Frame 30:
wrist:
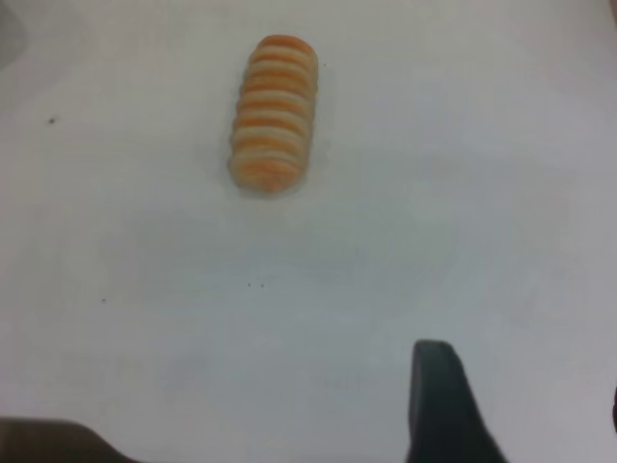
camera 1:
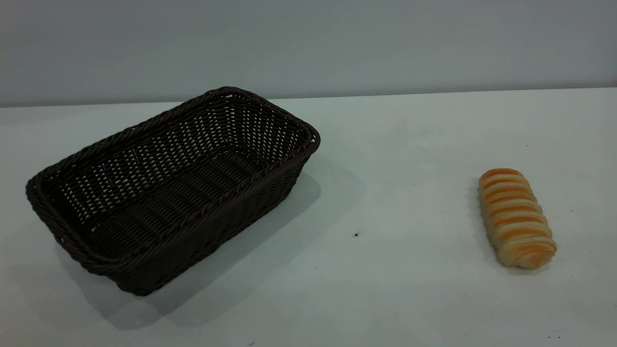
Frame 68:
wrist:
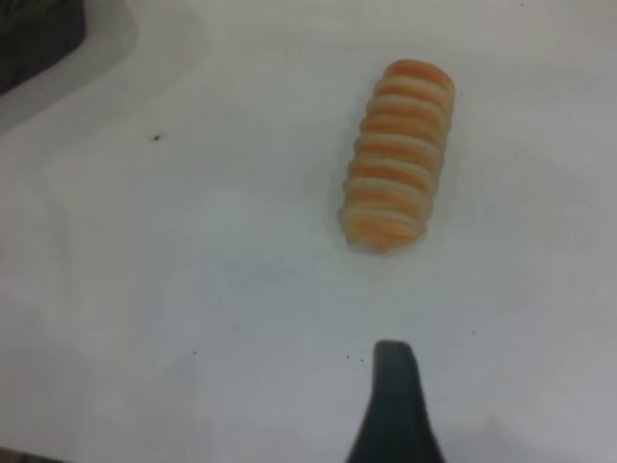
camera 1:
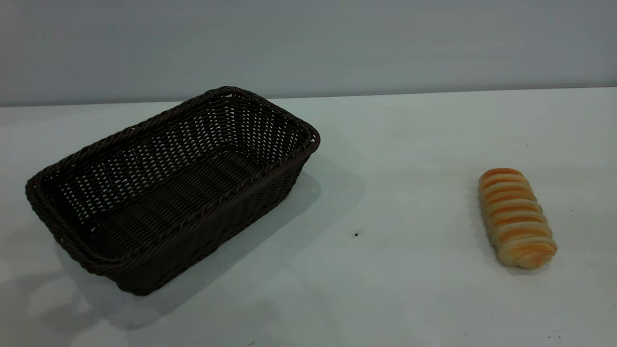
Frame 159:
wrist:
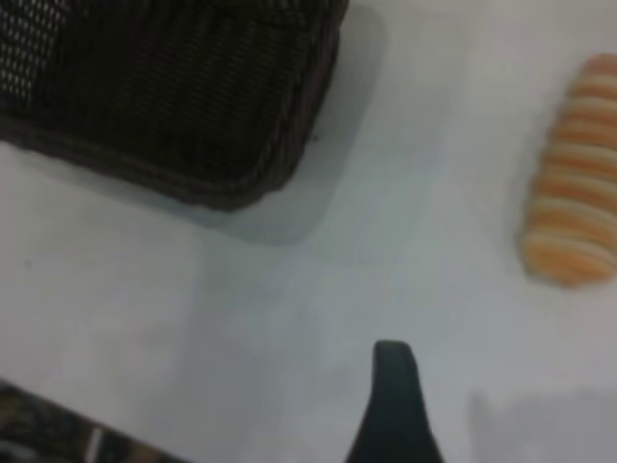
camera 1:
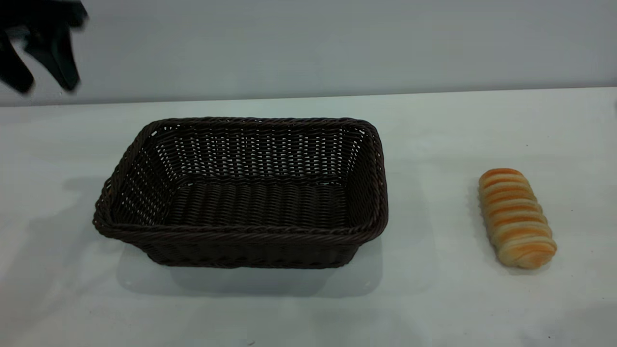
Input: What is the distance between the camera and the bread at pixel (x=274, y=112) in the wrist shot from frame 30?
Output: About 462 mm
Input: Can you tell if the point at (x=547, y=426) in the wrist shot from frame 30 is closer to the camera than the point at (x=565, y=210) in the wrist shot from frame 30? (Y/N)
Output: Y
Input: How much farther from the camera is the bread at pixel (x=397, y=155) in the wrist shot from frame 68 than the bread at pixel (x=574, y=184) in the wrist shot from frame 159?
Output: 62 mm
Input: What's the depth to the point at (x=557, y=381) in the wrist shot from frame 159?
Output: About 352 mm
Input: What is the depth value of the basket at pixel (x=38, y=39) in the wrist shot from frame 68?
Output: About 467 mm
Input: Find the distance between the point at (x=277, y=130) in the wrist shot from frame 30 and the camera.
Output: About 455 mm
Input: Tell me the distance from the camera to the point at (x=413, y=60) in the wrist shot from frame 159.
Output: About 445 mm
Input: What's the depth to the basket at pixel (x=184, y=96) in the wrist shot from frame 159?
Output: About 465 mm
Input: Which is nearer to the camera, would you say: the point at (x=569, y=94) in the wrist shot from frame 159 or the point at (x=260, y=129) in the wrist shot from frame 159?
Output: The point at (x=569, y=94) in the wrist shot from frame 159
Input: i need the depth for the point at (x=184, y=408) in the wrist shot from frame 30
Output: About 407 mm
